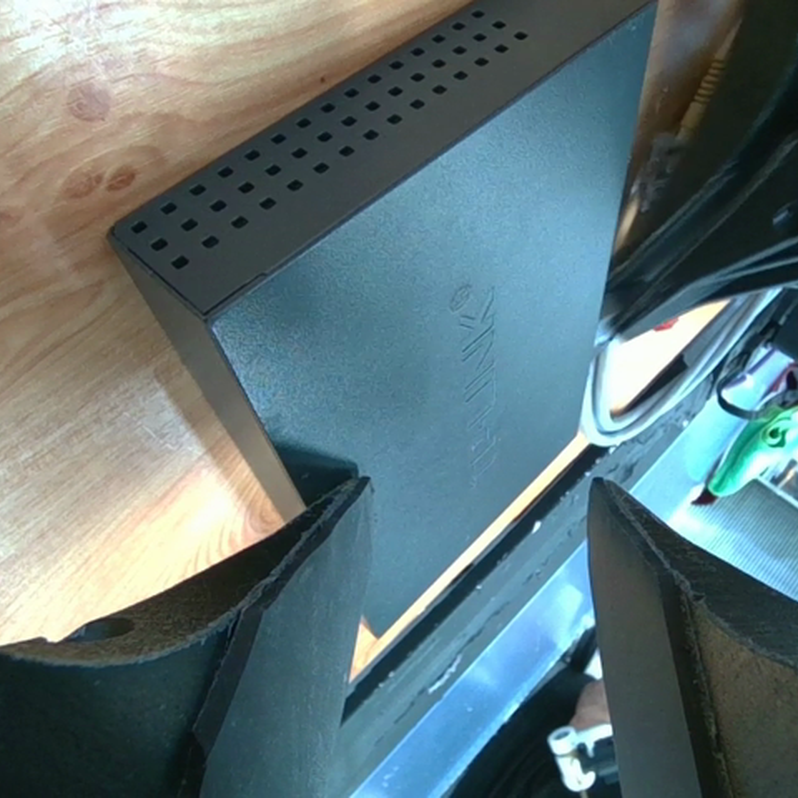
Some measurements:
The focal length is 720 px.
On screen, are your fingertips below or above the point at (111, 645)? Above
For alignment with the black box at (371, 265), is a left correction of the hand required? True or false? True
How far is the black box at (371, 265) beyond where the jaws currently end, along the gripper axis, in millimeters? Around 9 millimeters
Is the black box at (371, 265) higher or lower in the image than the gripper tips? Higher
